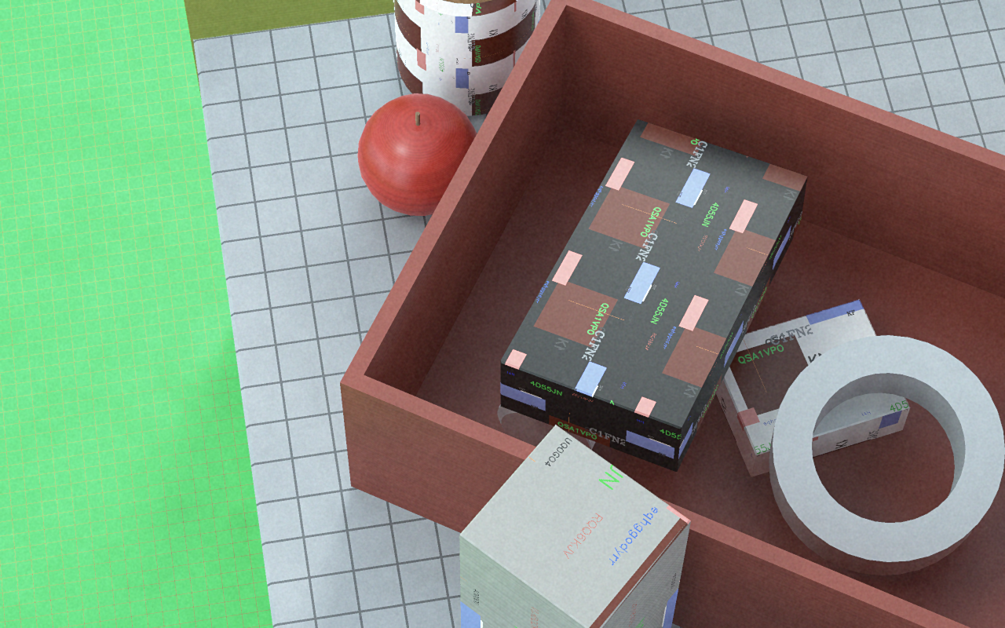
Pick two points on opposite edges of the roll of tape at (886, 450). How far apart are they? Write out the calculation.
True size: about 12.0 cm
Edge pixels: (813, 551), (954, 358)
Size in the image = sqrt((954 - 813)^2 + (551 - 358)^2) = 239 px
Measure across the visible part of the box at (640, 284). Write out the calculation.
True size: about 10.1 cm
Edge pixels: (565, 247), (743, 335)
Size in the image = sqrt((743 - 565)^2 + (335 - 247)^2) = 199 px
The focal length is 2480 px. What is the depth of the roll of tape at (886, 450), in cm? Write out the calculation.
Depth = focal length * true size / size in the image = 2480 * 12.0 / 239 = 124.5 cm
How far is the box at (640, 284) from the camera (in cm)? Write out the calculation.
Depth = focal length * true size / size in the image = 2480 * 10.1 / 199 = 125.9 cm
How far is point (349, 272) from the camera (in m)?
1.370
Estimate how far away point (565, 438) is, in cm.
111.0
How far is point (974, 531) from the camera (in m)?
1.295
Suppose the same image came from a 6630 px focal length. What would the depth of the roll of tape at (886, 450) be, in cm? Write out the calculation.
Depth = focal length * true size / size in the image = 6630 * 12.0 / 239 = 332.9 cm
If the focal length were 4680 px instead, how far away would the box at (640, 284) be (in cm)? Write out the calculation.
Depth = focal length * true size / size in the image = 4680 * 10.1 / 199 = 237.5 cm
